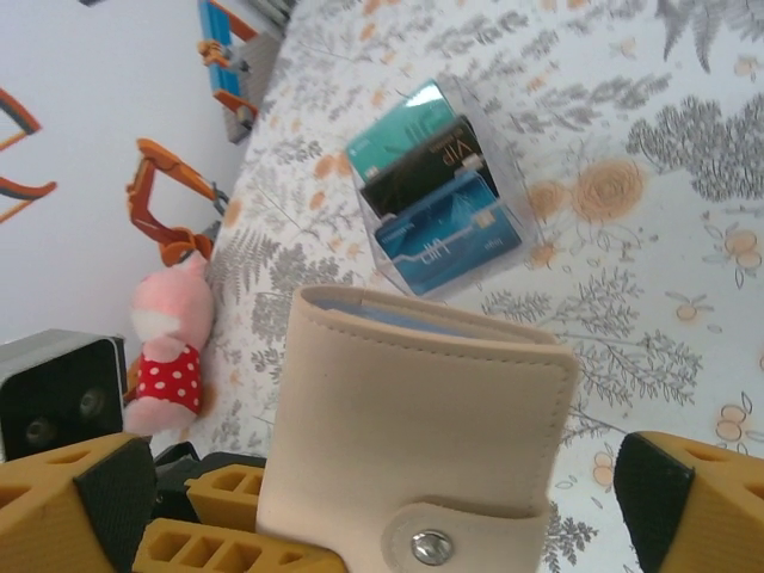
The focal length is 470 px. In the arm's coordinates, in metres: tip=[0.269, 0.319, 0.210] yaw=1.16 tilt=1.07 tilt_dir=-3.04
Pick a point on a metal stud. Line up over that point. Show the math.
Metal stud: at (431, 546)
Where the gripper would land: (448, 461)
Error right in the picture ≈ -0.012 m
Error up in the picture ≈ -0.018 m
Picture right, in the arm's axes = (cos(yaw), sin(yaw)) = (cos(1.16), sin(1.16)) = (0.399, 0.917)
Picture up, in the arm's axes = (-sin(yaw), cos(yaw)) = (-0.917, 0.399)
Move = error right × picture right + error up × picture up = -0.012 × (0.399, 0.917) + (-0.018) × (-0.917, 0.399) = (0.012, -0.018) m
Target = tip + move = (0.269, 0.319) + (0.012, -0.018) = (0.281, 0.301) m
Distance to move = √(0.012² + (-0.018)²) = 0.022 m
Lined up already (within 0.02 m)? 0.022 ≥ 0.02, so no
